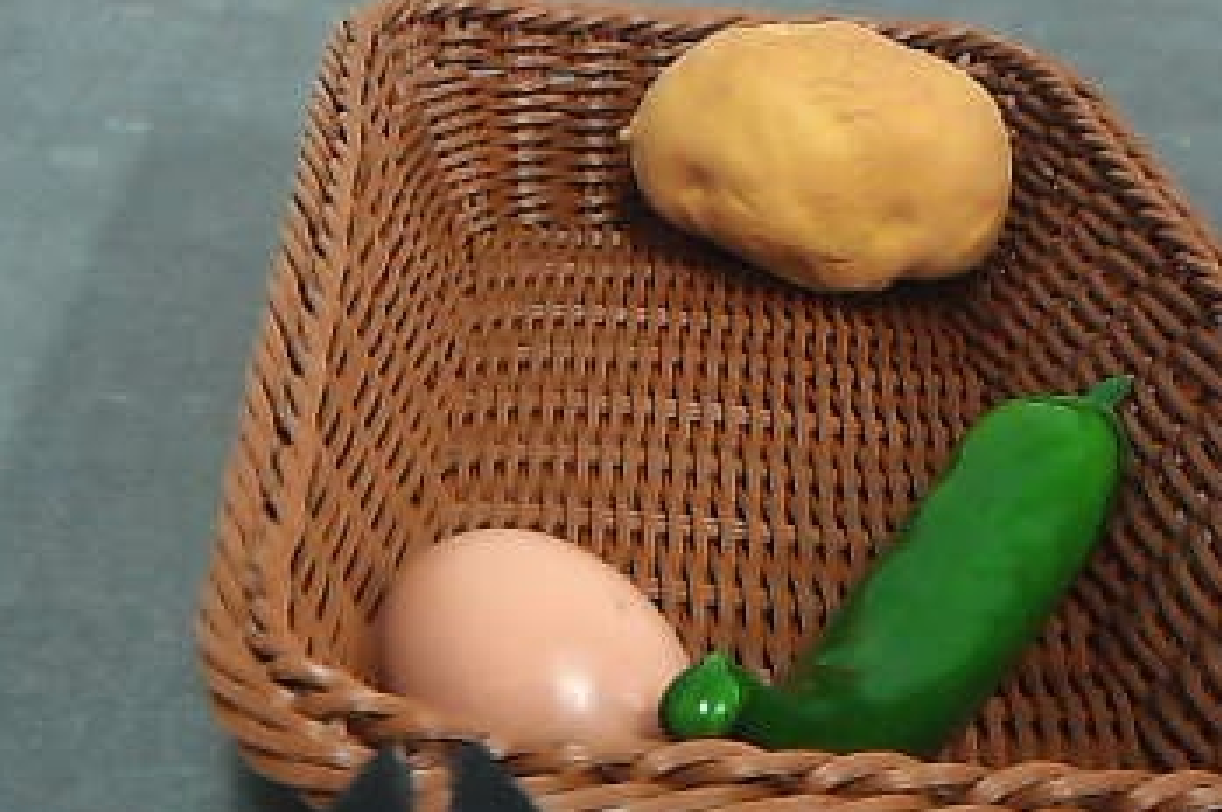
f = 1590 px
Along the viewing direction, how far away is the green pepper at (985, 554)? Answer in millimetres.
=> The depth is 278 mm.
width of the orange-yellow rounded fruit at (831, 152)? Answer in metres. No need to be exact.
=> That'd be about 0.06 m.
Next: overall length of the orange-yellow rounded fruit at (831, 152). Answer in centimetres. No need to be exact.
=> I'd say 9 cm.
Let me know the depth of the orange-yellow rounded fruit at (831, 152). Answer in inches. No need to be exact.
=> I'd estimate 15 in.
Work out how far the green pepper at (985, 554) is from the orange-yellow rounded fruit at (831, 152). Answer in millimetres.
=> It's about 129 mm.
